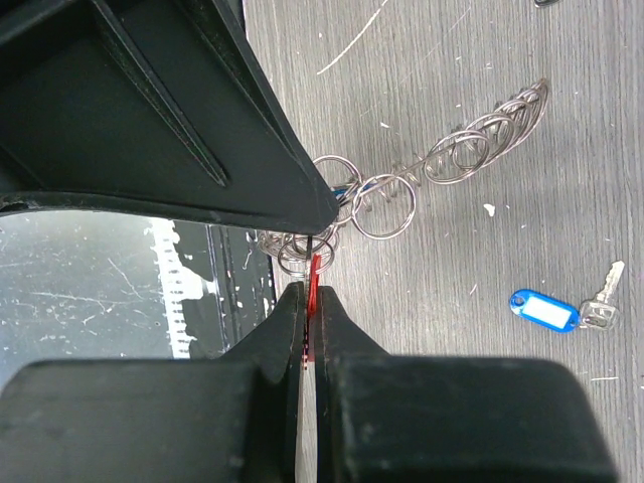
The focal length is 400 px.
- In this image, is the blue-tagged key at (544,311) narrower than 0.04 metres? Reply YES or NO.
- YES.
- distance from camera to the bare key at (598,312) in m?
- 0.290 metres.
